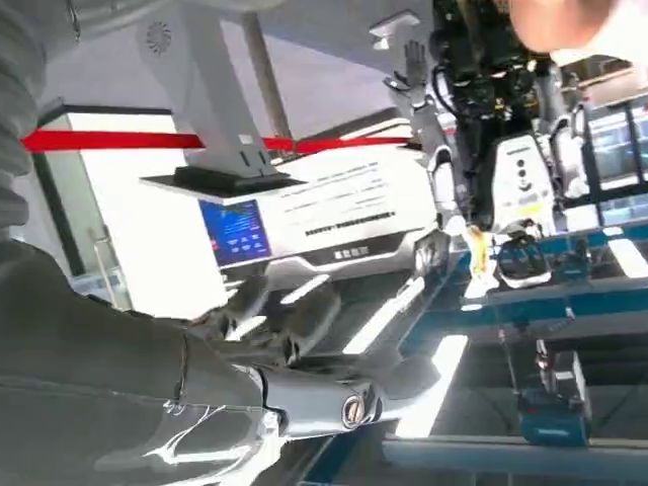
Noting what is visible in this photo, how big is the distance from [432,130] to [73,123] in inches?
100.69

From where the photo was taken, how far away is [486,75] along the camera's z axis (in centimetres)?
183.9

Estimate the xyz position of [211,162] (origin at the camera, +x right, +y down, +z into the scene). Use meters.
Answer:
(-0.337, -0.240, 1.310)

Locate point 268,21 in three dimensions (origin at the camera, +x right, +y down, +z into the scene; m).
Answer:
(-0.360, -1.445, 2.858)

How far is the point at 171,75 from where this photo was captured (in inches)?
50.93

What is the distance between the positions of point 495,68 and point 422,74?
1.038ft

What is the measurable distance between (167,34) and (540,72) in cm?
152.8

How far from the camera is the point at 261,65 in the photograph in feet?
5.917

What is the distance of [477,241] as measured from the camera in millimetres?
1930

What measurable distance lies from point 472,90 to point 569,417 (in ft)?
4.735

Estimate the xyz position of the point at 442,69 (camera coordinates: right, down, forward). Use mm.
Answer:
(501, -731, 1841)

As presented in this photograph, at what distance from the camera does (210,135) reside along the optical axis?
50.76 inches

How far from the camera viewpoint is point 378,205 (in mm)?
7545

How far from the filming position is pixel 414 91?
182.6cm

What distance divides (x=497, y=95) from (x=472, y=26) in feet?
1.009

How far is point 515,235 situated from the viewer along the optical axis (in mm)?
1902

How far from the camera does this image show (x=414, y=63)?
182.3cm
